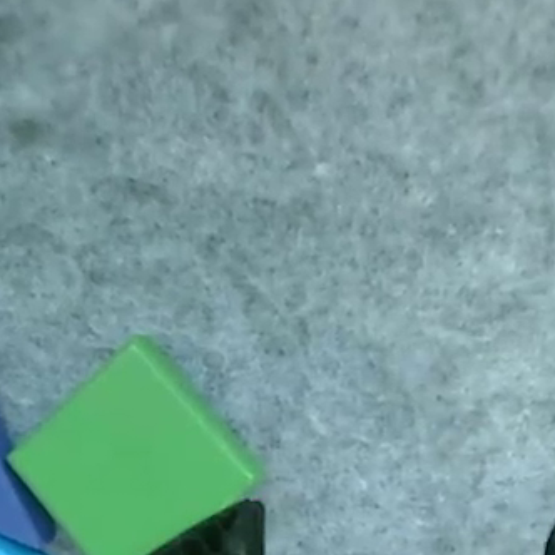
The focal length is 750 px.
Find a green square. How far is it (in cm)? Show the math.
Position in the image: (134, 463)
Opposite edges: (63, 526), (204, 403)
Apparent span = sqrt((204 - 63)^2 + (526 - 403)^2) = 187 px
Real span: about 3.5 cm
Depth = focal length * real span / apparent span = 750 * 3.5 / 187 = 14.0 cm
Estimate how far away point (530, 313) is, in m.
0.14
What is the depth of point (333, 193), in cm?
13.6
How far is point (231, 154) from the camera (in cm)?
13.6
